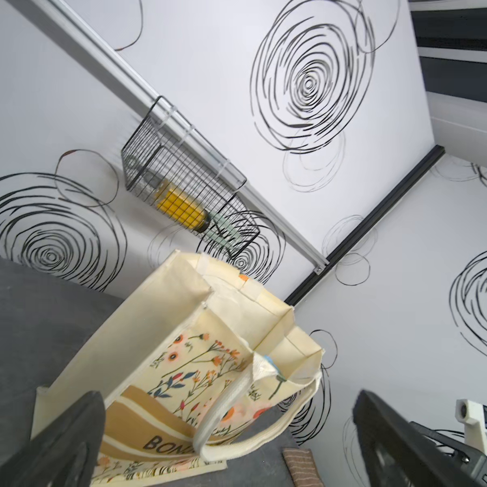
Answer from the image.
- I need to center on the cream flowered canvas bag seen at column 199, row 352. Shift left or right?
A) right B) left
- B
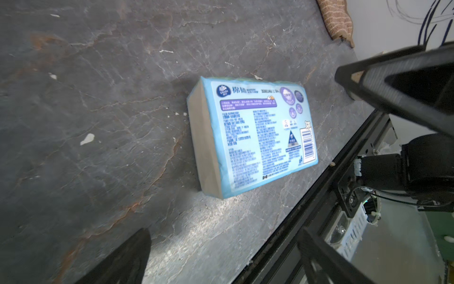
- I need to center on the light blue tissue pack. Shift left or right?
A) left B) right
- B
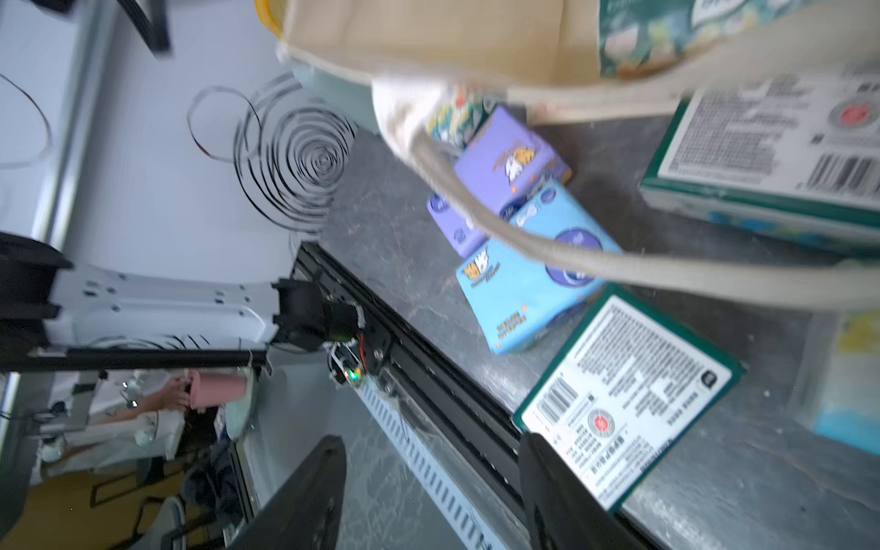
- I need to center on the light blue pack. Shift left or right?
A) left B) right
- B
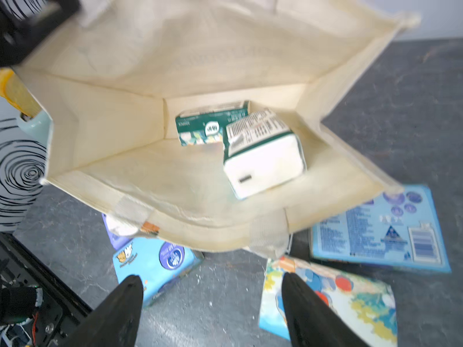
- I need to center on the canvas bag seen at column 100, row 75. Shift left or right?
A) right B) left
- B
